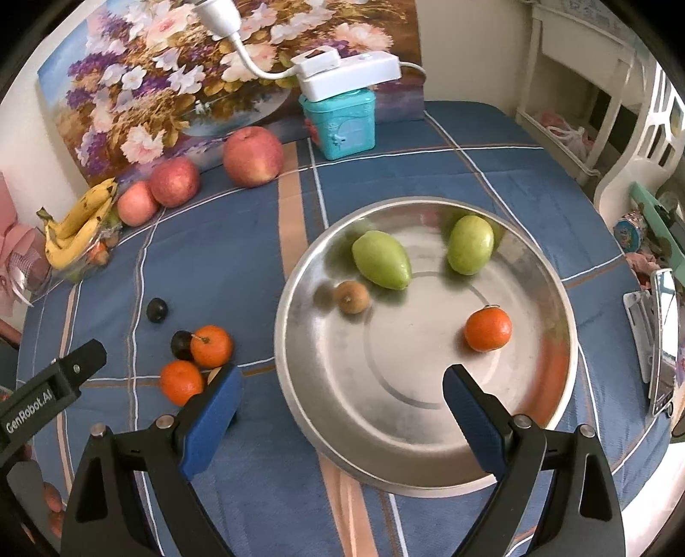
the orange located at (182, 381) depth from viewpoint: 16.7cm
the steel pan depth from viewpoint: 18.2cm
the teal box depth from viewpoint: 24.7cm
the brown fruit located at (350, 294) depth from viewpoint: 18.8cm
